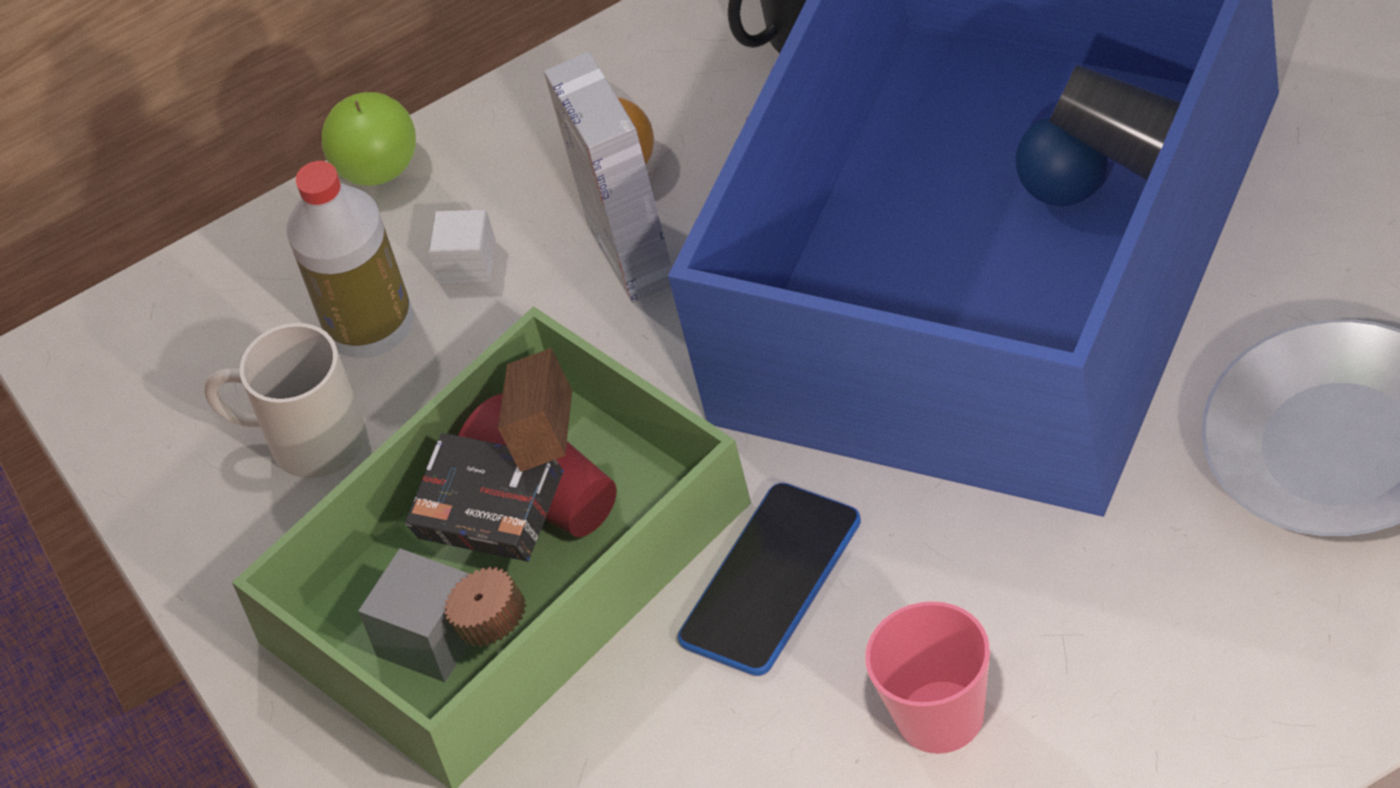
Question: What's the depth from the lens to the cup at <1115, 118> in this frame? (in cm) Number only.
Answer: 290

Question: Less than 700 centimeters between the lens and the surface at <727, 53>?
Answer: yes

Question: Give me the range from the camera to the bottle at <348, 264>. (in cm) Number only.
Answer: 293

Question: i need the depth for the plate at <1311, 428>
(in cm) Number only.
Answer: 283

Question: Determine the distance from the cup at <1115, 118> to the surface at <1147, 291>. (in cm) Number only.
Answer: 16

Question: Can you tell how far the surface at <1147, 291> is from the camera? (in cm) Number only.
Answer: 280

